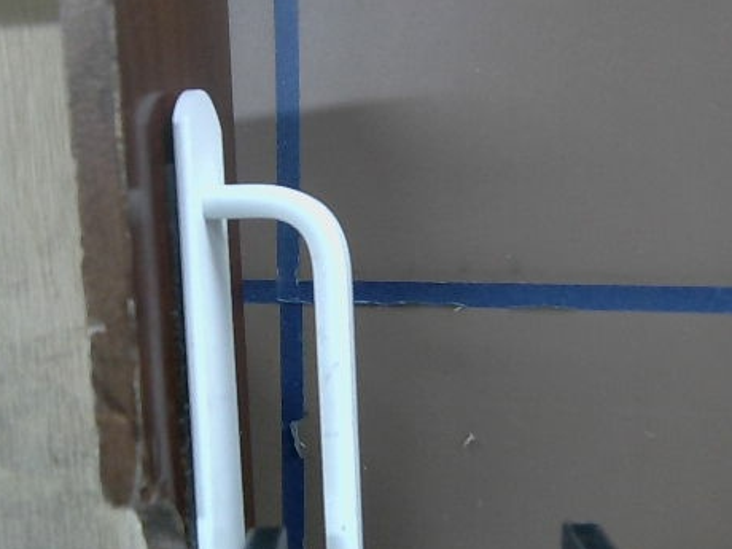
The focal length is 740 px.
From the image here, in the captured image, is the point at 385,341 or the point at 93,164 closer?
the point at 93,164

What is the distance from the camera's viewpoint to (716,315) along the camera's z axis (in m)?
0.271

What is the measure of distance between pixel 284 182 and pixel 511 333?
11.0cm

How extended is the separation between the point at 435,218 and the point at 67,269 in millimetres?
142

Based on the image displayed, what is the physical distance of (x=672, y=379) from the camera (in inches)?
10.85

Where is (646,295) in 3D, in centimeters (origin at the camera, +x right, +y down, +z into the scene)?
(10.5, 0.8, 27.6)

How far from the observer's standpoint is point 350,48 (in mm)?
296

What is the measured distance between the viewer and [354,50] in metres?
0.295

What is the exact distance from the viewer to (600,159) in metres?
0.277

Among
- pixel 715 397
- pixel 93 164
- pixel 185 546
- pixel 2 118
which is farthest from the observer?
pixel 715 397

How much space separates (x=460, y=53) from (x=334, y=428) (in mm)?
177

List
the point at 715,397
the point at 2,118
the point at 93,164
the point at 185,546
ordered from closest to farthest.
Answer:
the point at 93,164 → the point at 185,546 → the point at 2,118 → the point at 715,397

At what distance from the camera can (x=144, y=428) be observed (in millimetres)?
136

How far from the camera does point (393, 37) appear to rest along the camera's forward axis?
29.1cm

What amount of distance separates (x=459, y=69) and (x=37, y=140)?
0.158m

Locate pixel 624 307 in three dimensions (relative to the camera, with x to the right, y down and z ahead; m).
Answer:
(0.097, 0.013, 0.278)

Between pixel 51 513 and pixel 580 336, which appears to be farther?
pixel 580 336

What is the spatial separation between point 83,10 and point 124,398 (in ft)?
0.226

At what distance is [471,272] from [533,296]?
0.084ft

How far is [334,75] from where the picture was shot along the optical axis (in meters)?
0.298

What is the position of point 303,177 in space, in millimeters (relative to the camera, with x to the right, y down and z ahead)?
(-26, -40, 303)

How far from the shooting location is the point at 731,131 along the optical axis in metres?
0.267

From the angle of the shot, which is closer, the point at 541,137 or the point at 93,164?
the point at 93,164
